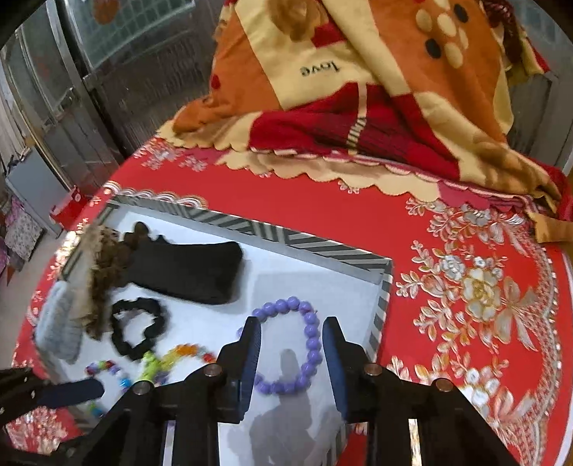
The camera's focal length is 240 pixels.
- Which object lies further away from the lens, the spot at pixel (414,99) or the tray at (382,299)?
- The spot at pixel (414,99).
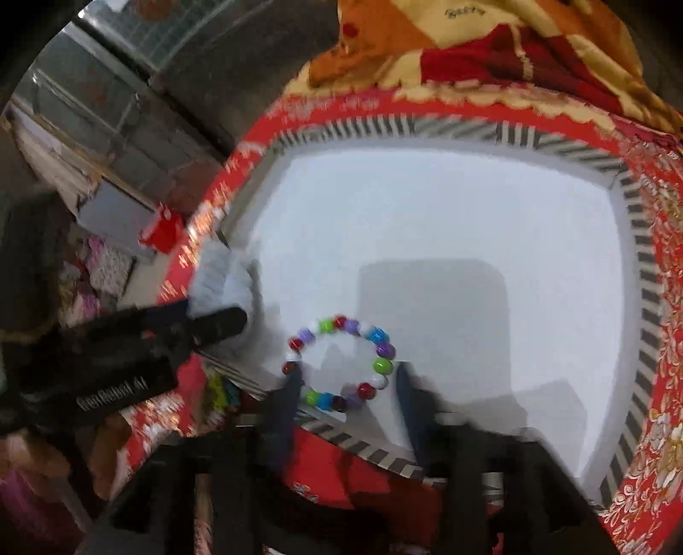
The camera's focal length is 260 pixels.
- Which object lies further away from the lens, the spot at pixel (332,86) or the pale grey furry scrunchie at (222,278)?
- The spot at pixel (332,86).
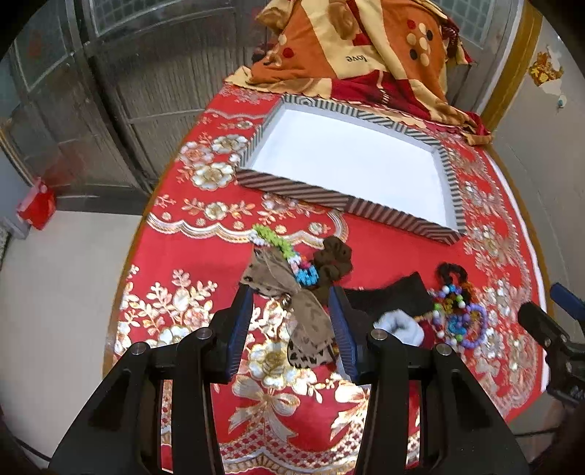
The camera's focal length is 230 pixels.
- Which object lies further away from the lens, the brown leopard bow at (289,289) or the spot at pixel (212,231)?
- The spot at pixel (212,231).
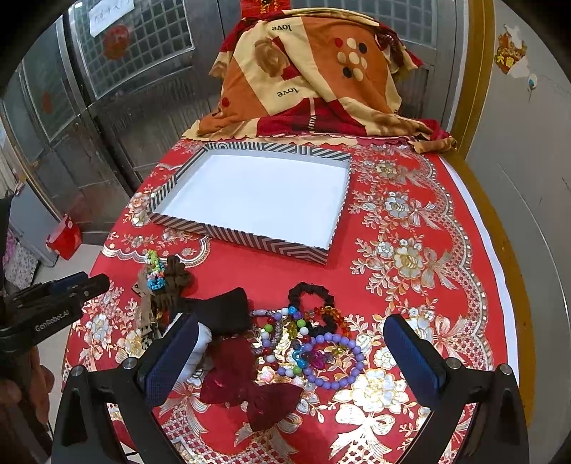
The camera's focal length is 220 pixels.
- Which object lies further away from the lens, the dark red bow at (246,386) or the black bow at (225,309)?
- The black bow.
